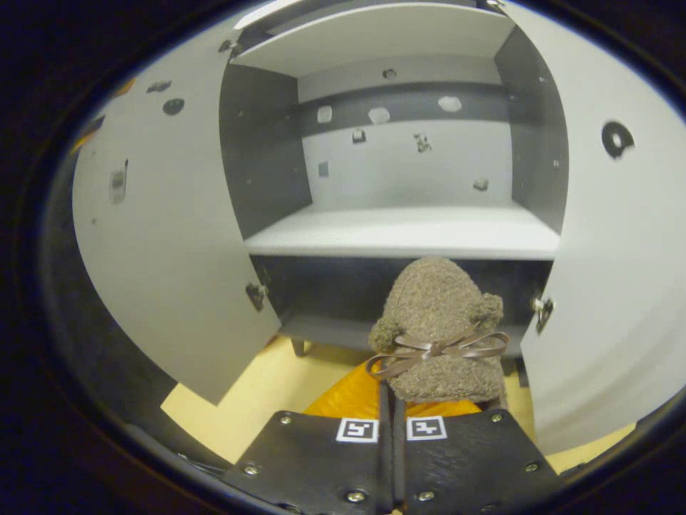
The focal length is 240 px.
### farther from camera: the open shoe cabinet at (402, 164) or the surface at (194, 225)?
open shoe cabinet at (402, 164)

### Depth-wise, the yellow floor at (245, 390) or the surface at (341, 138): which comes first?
yellow floor at (245, 390)

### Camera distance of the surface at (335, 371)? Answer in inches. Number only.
16.5

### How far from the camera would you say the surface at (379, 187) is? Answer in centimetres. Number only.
50.5

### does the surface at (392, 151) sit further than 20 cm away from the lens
yes

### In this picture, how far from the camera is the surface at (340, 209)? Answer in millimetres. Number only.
476

